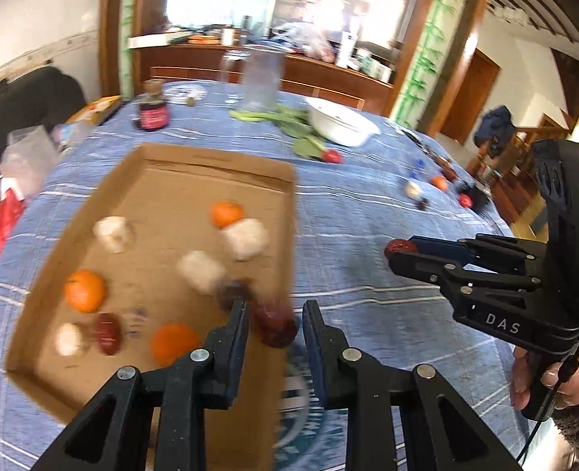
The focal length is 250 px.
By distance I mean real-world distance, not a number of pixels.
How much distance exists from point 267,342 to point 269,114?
408 mm

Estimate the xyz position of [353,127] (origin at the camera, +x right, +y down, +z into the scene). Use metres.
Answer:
(0.111, -0.184, 0.385)

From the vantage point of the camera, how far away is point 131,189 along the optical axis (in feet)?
0.82

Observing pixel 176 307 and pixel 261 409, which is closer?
pixel 261 409

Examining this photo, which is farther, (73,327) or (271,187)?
(271,187)

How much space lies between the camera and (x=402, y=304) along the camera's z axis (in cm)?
23.4

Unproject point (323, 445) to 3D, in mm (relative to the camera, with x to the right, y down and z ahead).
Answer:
(27, 152, 132)

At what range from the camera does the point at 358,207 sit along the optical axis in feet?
1.04

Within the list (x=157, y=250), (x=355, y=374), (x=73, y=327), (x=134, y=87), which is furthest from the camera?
(x=134, y=87)

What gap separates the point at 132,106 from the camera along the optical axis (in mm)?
397

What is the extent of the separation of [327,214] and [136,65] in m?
1.26

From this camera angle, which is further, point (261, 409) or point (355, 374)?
point (261, 409)

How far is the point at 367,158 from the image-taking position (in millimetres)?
435

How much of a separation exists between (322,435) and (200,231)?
0.21 m

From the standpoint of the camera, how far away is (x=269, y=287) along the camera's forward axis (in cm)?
21.3

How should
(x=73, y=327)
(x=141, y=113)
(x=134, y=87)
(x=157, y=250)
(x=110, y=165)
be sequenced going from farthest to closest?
(x=134, y=87) > (x=141, y=113) > (x=110, y=165) > (x=157, y=250) > (x=73, y=327)

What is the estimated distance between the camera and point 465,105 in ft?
10.74

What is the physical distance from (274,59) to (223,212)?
0.33 meters

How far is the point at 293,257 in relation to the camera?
19.8 centimetres

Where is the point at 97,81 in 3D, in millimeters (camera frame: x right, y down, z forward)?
(-1062, -883, 868)

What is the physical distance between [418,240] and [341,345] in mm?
134

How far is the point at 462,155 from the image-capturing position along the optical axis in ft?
11.26

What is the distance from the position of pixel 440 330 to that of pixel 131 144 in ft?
1.58
